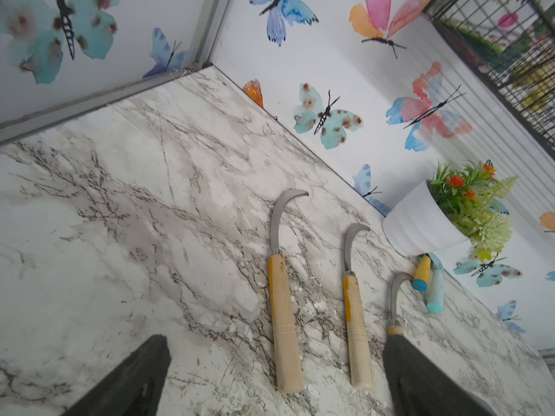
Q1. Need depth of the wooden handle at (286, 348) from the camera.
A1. roughly 22.3 centimetres

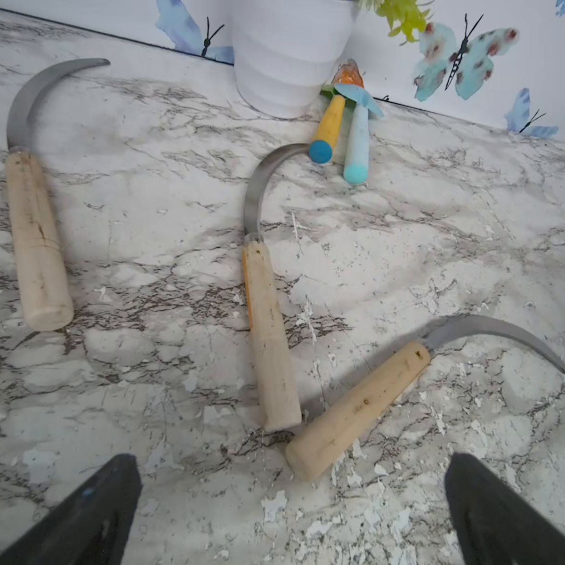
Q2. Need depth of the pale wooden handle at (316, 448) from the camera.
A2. roughly 18.1 centimetres

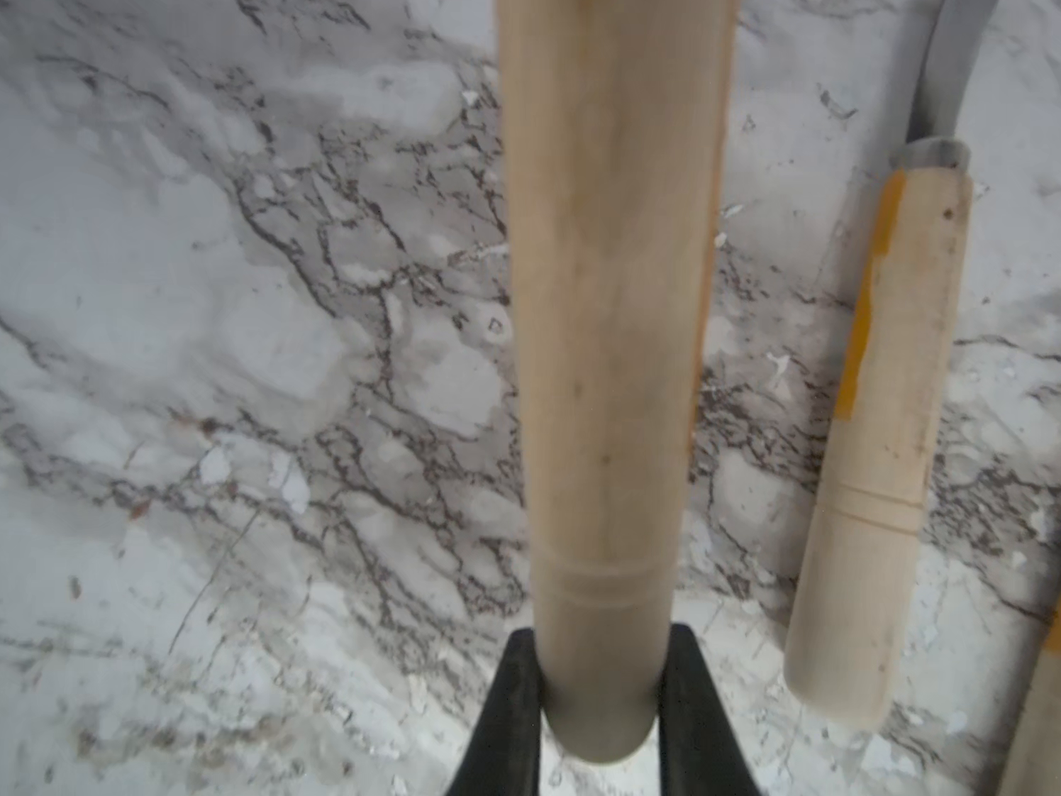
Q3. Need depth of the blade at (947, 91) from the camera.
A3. roughly 13.8 centimetres

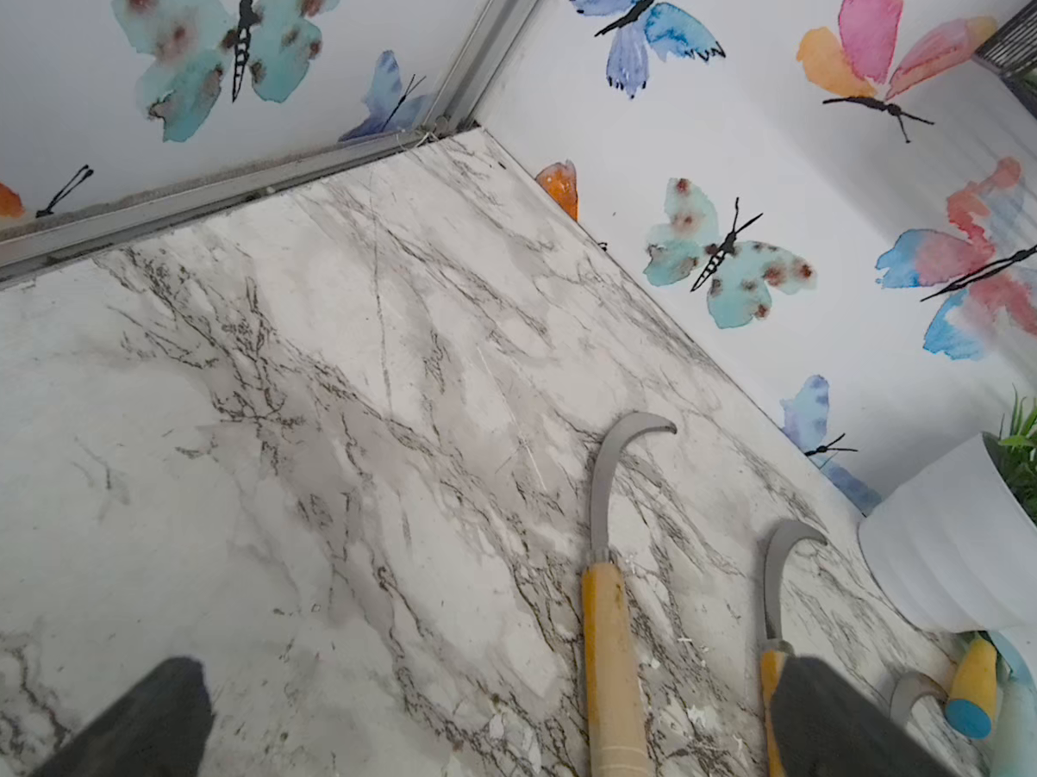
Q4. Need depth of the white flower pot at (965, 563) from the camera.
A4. roughly 39.8 centimetres

